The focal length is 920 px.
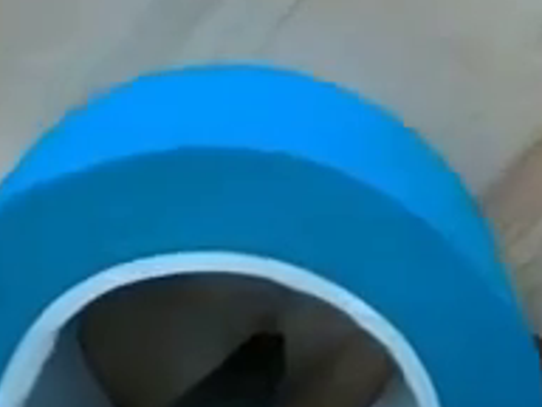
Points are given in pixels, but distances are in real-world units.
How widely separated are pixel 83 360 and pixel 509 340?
4.9cm

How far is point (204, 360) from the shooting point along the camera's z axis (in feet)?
0.34

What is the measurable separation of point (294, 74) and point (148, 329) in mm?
34

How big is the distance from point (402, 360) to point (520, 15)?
3.8 cm

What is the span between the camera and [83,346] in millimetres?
104

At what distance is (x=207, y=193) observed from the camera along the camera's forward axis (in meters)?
0.07

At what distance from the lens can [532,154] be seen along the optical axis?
97 millimetres

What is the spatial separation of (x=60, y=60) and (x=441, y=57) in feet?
0.13

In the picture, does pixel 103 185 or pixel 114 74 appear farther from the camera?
pixel 114 74

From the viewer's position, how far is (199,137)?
74mm

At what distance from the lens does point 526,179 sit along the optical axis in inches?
3.87

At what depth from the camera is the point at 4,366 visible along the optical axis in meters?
0.08

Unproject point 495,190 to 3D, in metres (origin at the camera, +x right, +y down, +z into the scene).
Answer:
(0.025, -0.001, 0.099)

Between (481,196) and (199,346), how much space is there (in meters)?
0.04

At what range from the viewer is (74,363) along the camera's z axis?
101mm

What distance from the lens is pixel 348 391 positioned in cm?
10.6

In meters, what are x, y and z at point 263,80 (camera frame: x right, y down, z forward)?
(-0.001, -0.012, 0.089)

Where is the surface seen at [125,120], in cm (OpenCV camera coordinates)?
(-1.3, -0.7, 8.1)
